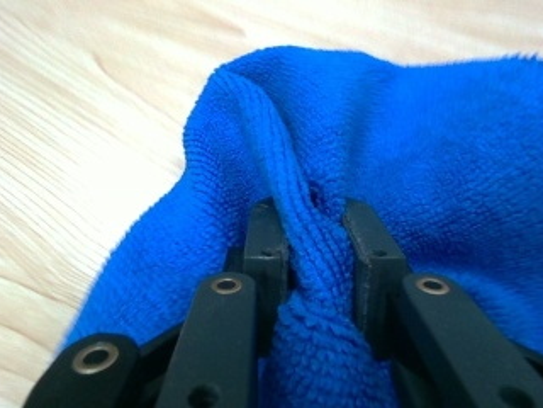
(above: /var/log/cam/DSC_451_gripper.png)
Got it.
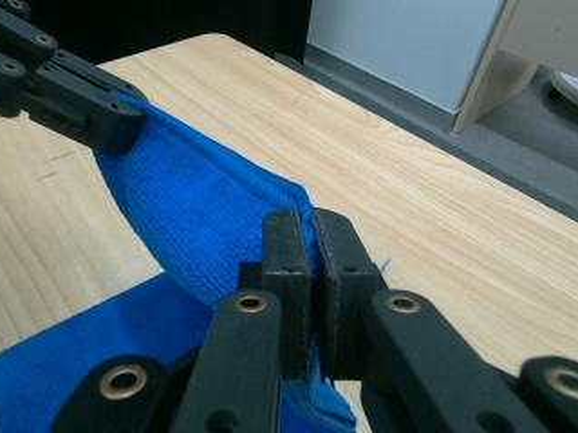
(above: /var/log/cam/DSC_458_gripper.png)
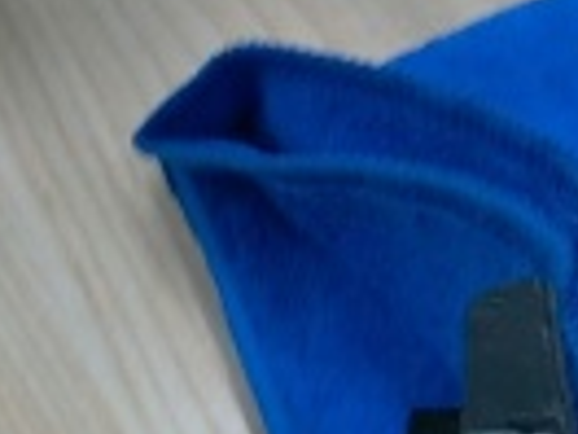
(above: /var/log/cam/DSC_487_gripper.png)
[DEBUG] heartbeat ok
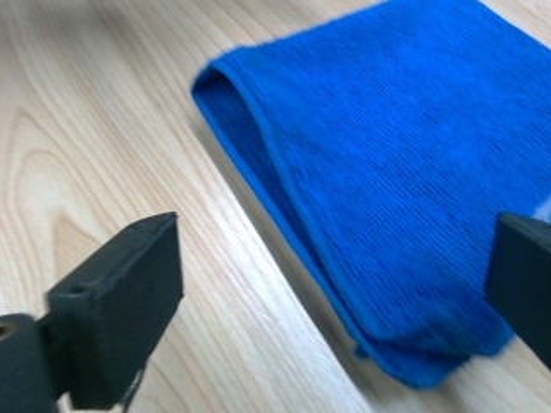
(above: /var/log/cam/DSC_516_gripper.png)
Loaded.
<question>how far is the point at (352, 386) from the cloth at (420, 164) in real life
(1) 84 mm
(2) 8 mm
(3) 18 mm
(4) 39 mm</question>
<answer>1</answer>
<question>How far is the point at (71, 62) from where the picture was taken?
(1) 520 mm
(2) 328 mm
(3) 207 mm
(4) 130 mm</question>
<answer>3</answer>
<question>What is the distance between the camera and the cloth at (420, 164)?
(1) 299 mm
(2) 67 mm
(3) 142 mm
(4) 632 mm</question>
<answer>3</answer>
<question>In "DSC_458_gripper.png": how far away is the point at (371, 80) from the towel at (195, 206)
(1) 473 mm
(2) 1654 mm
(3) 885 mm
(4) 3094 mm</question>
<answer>2</answer>
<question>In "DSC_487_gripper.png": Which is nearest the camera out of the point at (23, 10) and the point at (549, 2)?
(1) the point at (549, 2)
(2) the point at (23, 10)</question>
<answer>1</answer>
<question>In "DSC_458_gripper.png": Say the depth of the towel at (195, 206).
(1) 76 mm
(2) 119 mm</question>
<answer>2</answer>
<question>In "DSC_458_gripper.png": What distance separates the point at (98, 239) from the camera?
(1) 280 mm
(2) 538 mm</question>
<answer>1</answer>
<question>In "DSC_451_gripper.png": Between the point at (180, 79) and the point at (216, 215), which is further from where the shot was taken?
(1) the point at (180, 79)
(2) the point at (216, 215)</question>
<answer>1</answer>
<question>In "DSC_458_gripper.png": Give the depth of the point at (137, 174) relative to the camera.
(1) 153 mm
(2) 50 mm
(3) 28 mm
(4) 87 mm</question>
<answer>1</answer>
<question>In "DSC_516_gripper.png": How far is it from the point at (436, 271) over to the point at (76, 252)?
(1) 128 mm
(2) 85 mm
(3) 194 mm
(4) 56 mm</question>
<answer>1</answer>
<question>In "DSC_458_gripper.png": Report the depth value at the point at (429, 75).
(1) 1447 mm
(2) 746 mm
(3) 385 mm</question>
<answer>1</answer>
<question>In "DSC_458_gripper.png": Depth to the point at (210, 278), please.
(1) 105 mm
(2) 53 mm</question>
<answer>1</answer>
